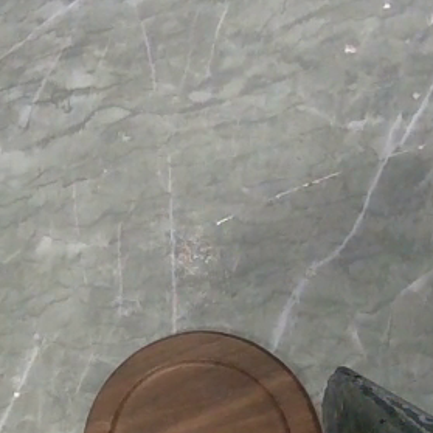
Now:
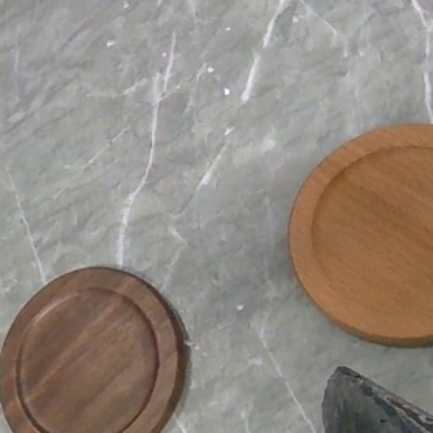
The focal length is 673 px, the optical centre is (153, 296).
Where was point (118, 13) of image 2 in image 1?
[373, 12]
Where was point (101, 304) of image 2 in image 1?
[238, 391]
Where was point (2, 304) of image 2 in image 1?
[115, 328]
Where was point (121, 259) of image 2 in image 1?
[278, 340]
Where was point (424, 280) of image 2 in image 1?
out of view
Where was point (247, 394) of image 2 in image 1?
out of view
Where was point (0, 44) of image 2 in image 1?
out of view
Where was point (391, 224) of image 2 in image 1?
out of view
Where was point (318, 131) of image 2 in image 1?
out of view
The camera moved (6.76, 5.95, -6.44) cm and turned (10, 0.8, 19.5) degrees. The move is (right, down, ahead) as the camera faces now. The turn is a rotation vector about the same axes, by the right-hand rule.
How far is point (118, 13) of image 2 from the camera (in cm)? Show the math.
In image 1: (373, 12)
Lens distortion: small
With the camera's turn undone = (373, 12) rotated by (-10, -0.8, -19.5) degrees = (268, 90)
Disparity in x = 268 - 118 = 150 px
Pixels from centre = 268 - 153 = 115 px
Depth = (focal length · move right - pixels from centre · move ahead) / disparity = (673 · 6.76 - 115 · (-6.44)) / 150 = (4549.48 - (-740.6)) / 150 = 5290.08 / 150 = 35.3 cm
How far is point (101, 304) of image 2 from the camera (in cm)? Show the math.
In image 1: (238, 391)
Lens distortion: small
With the camera's turn undone = (238, 391) rotated by (-10, -0.8, -19.5) degrees = (280, 478)
Disparity in x = 280 - 101 = 179 px
Pixels from centre = 280 - 153 = 127 px
Depth = (focal length · move right - pixels from centre · move ahead) / disparity = (673 · 6.76 - 127 · (-6.44)) / 179 = (4549.48 - (-817.88)) / 179 = 5367.36 / 179 = 30.0 cm
